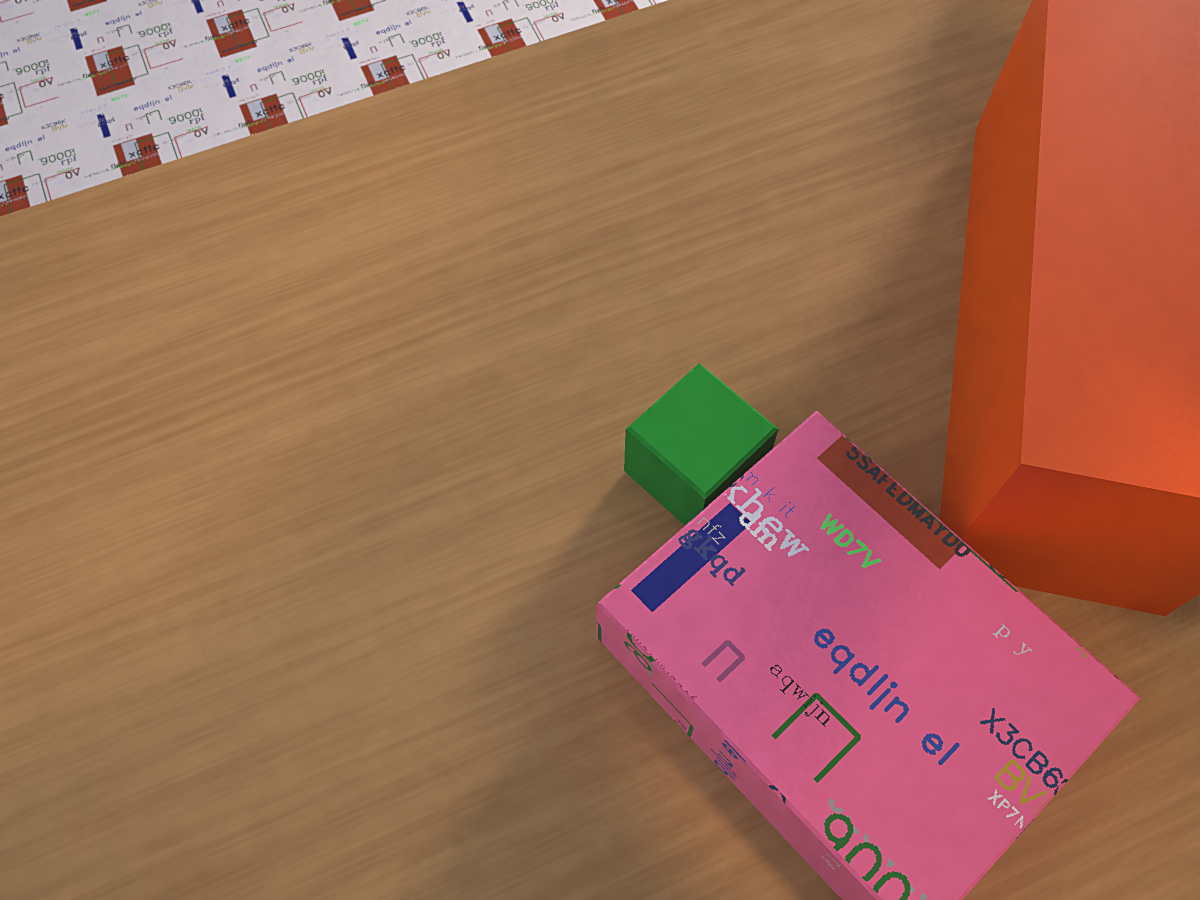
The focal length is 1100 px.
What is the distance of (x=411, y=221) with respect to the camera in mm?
324

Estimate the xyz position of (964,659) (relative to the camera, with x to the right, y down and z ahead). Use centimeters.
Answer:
(7.9, 4.5, 23.9)

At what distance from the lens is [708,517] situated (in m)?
0.253

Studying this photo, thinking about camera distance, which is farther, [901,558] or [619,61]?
[619,61]

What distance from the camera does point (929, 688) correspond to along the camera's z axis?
0.774ft

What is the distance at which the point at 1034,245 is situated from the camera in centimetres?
24.3

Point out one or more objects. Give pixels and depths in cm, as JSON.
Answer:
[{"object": "box", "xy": [861, 672], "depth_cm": 23.8}]

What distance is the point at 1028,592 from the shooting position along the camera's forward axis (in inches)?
10.81

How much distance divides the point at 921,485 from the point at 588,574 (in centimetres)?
9.0

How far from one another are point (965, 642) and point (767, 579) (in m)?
0.045

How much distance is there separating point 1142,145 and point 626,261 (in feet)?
0.441

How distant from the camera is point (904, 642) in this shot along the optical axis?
24.0cm

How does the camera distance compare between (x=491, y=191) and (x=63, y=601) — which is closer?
(x=63, y=601)

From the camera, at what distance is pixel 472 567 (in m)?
0.278

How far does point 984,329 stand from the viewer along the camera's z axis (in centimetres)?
27.5

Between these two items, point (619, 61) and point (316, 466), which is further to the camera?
point (619, 61)

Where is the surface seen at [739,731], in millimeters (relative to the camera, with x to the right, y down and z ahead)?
(29, 59, 232)

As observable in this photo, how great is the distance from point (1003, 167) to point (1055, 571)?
106 mm
